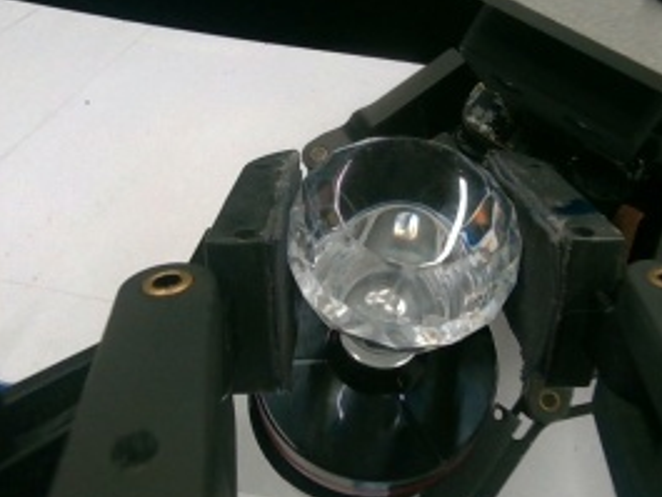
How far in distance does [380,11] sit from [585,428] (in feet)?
2.094

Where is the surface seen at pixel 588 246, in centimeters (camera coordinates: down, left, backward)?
(0.0, -3.7, -7.5)

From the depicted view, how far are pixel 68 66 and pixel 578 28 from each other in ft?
1.345

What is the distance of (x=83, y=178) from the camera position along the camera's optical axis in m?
0.322

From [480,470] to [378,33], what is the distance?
71.3 centimetres

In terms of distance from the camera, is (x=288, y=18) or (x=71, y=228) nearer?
(x=71, y=228)

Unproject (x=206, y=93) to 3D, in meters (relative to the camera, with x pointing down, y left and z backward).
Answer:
(-0.112, 0.089, -0.393)

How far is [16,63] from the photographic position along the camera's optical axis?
411 mm

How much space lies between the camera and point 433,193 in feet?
0.309

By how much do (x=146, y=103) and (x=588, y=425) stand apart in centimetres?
33.4

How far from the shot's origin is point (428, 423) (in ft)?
0.352

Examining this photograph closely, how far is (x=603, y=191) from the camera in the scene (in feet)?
0.439

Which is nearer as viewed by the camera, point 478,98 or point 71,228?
point 478,98

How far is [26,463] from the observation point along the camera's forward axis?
0.217 ft

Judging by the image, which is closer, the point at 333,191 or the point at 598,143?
the point at 333,191

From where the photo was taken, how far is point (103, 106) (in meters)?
0.377

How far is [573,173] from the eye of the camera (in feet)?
0.451
